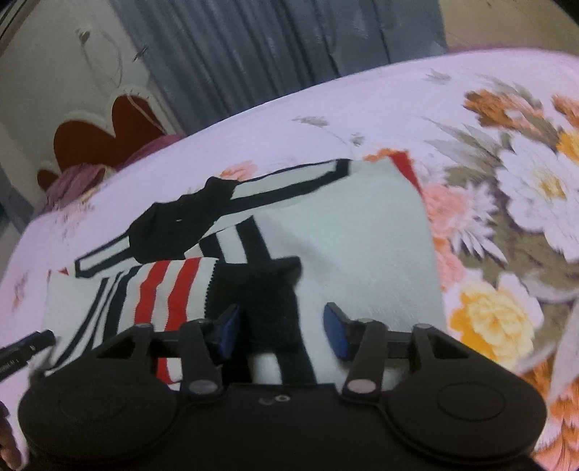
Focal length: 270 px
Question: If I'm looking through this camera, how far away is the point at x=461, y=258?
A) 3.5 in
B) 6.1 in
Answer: B

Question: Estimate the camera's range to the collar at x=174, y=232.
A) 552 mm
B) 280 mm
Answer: B

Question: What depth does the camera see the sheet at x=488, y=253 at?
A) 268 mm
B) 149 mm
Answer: B

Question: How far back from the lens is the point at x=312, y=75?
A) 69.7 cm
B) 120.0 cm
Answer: B

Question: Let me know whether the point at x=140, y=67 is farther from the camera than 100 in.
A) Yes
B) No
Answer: B

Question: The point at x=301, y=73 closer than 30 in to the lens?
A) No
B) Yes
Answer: A

